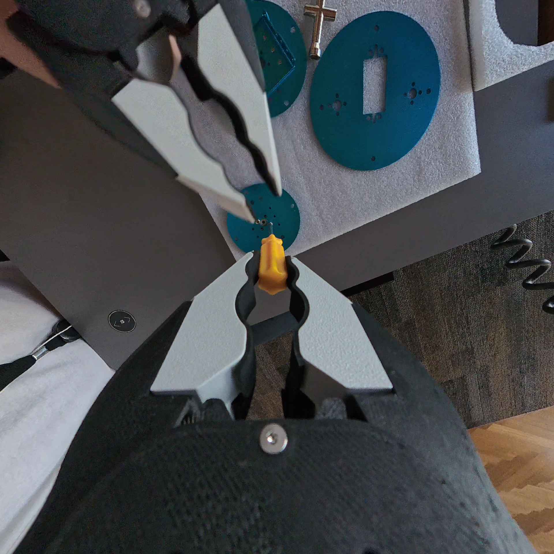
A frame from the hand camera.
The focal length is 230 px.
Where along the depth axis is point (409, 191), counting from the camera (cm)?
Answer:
25
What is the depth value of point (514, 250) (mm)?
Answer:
1027
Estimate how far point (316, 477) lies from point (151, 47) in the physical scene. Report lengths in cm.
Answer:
20
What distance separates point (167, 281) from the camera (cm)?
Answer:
29
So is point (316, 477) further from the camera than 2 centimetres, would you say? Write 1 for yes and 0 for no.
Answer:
1
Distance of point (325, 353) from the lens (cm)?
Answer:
7
